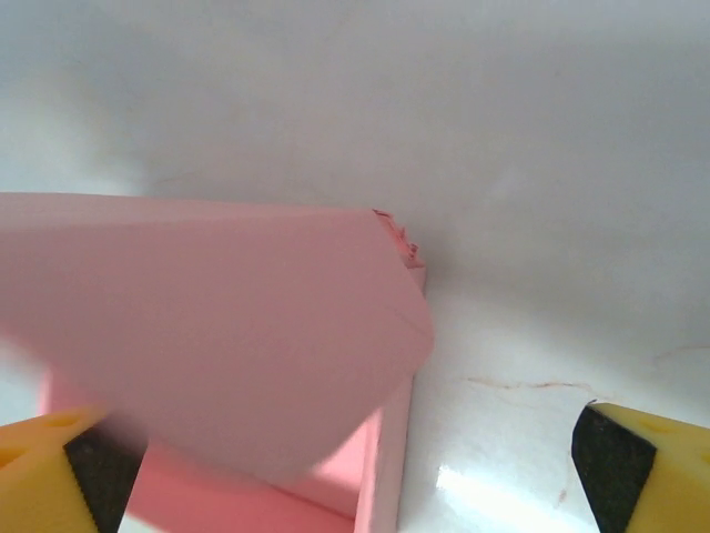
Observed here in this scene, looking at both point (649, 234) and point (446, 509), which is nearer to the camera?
point (649, 234)

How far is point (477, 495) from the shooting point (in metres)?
0.15

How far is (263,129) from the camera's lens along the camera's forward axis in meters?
0.18

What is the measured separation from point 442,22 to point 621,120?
68 millimetres

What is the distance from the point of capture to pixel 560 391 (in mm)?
135

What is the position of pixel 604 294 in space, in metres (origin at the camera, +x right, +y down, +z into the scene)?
(0.075, 0.008, 0.130)

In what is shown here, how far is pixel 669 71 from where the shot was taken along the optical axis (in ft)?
0.40

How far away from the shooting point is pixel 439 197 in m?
0.15

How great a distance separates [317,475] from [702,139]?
17.0cm

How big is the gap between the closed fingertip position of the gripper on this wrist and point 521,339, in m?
0.07

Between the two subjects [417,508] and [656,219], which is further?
[417,508]

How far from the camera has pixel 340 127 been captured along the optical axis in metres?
0.17

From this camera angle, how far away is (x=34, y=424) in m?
0.08

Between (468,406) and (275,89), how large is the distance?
145mm

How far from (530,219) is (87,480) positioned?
132mm

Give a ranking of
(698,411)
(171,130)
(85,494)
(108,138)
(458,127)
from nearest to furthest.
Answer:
(85,494), (698,411), (458,127), (171,130), (108,138)

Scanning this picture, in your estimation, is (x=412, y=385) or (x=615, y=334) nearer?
(x=615, y=334)

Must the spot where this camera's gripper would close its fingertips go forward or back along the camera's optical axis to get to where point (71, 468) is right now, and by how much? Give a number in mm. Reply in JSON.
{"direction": "back", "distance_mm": 22}

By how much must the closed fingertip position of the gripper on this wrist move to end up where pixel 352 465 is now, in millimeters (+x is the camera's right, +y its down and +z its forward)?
(-2, 42, 71)

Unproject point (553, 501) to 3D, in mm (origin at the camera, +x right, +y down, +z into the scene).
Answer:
(63, 74, 136)

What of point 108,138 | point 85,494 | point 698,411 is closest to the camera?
point 85,494

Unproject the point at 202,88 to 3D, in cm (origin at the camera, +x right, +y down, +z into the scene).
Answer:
(-6.9, -8.2, 19.9)

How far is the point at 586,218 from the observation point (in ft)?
0.43

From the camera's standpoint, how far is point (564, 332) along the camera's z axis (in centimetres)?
13.4

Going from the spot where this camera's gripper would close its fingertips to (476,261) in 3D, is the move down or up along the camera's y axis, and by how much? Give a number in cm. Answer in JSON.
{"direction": "up", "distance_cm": 3.5}

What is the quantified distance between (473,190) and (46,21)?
0.27m
